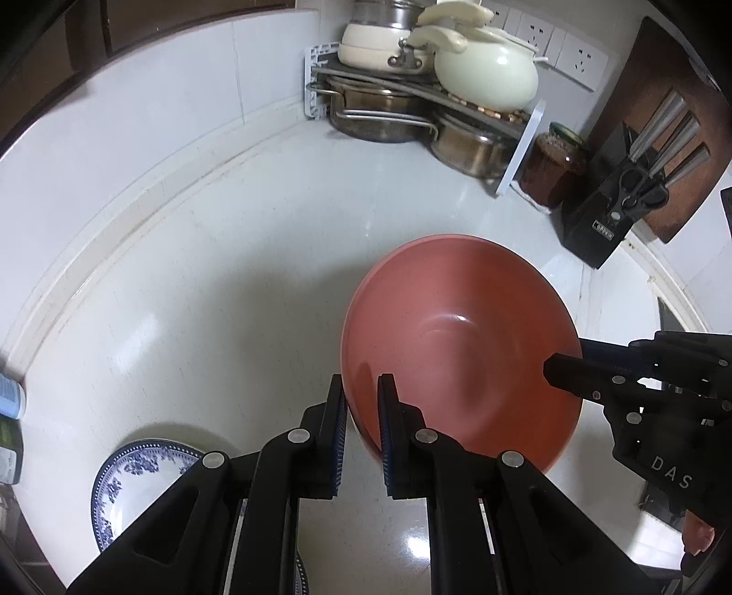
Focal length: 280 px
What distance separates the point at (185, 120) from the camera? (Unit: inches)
11 in
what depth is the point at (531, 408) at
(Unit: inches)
5 in
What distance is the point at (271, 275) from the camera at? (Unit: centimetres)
28 cm
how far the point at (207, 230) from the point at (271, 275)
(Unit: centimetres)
12 cm
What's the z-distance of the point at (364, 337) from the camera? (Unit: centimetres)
13 cm
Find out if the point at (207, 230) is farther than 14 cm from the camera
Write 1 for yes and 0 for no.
1
